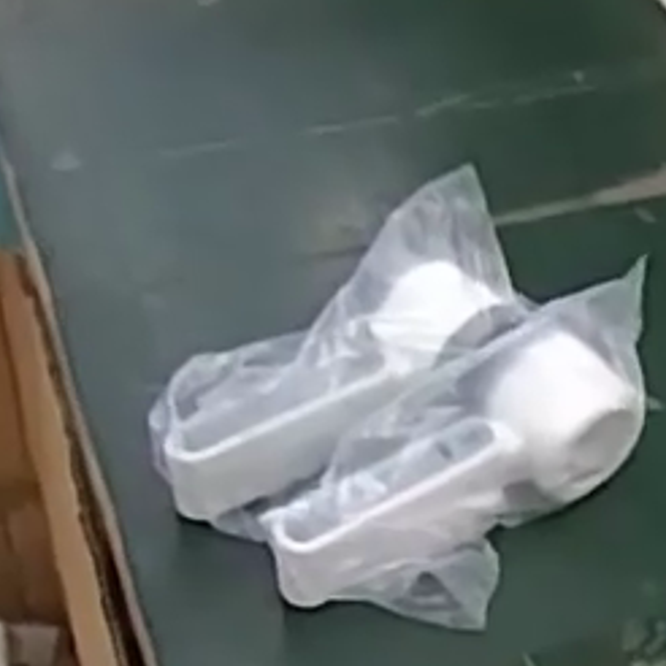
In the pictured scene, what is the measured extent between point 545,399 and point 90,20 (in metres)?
0.438

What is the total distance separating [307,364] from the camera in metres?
0.635

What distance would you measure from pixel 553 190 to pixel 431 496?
0.269 metres

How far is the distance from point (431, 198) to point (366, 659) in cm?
19.8

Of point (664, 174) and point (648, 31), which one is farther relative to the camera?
point (648, 31)

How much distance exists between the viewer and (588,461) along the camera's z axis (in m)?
0.626

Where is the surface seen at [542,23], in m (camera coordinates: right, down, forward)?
(0.126, -0.185, 0.933)

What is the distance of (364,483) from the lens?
1.954 ft

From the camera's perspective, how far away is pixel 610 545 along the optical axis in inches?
25.00

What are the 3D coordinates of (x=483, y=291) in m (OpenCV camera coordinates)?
(0.065, -0.018, 0.662)

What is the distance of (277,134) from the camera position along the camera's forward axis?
2.820ft

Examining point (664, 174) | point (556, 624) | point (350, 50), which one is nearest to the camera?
point (556, 624)

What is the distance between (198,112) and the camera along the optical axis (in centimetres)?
87.6

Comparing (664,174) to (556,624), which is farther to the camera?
(664,174)

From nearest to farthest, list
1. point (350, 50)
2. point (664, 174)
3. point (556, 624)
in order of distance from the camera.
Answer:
1. point (556, 624)
2. point (664, 174)
3. point (350, 50)

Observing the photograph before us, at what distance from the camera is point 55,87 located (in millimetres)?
898

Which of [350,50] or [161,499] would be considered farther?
[350,50]

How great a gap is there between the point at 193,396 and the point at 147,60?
0.335 m

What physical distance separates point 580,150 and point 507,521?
0.276 metres

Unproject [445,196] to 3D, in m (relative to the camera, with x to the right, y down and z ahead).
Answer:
(0.048, -0.058, 0.662)

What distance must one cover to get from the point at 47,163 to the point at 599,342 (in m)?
0.348

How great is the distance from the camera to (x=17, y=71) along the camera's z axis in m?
0.909

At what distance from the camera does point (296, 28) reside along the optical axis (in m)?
0.937
